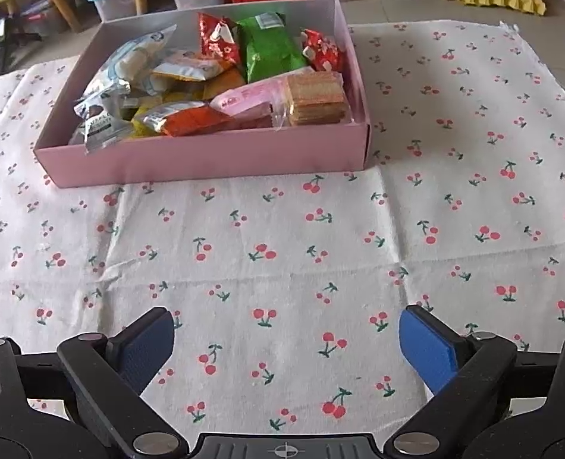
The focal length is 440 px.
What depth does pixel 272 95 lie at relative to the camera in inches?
12.09

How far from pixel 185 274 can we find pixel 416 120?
21.7 cm

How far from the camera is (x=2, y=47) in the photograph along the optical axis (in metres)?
1.057

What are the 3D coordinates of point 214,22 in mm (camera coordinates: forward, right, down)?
(377, -64, -191)

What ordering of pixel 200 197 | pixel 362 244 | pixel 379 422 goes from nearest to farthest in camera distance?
pixel 379 422
pixel 362 244
pixel 200 197

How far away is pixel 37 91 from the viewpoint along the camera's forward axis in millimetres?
421

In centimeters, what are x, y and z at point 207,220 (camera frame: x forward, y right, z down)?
(30.2, -5.2, -0.6)

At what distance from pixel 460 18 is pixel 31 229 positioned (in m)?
1.105

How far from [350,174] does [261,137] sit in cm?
7.1

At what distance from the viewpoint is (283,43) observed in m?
0.347

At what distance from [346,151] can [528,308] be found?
16.1 centimetres

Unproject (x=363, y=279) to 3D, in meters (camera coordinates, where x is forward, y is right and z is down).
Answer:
(0.266, 0.049, 0.030)

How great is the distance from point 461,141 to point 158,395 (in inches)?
11.04

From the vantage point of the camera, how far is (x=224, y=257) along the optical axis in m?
0.284

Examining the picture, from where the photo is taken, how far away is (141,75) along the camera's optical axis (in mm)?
334

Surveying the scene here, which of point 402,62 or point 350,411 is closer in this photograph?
point 350,411

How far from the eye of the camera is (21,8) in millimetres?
1079

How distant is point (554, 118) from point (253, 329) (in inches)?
11.70

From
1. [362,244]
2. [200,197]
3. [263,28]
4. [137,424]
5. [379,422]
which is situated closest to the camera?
[137,424]

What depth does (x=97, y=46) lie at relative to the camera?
1.276ft

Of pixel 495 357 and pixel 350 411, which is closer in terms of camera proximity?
pixel 495 357

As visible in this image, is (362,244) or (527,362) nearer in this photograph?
(527,362)

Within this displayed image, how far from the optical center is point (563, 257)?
0.831ft
